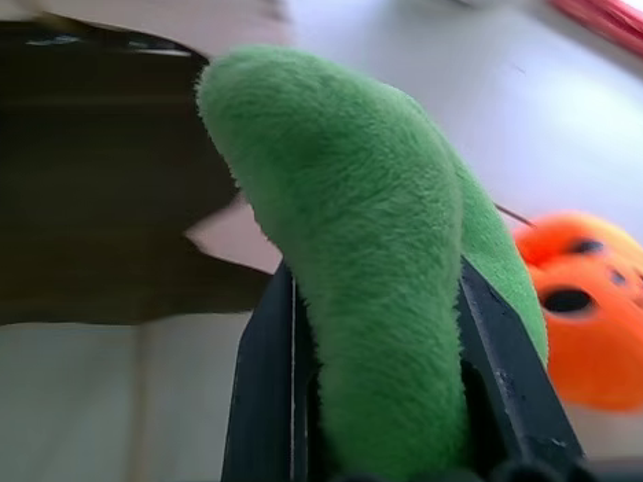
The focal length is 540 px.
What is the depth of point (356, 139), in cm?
7.1
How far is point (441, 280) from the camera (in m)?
0.065
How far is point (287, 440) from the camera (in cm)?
5.8
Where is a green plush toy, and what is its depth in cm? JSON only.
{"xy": [366, 243], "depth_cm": 6.5}
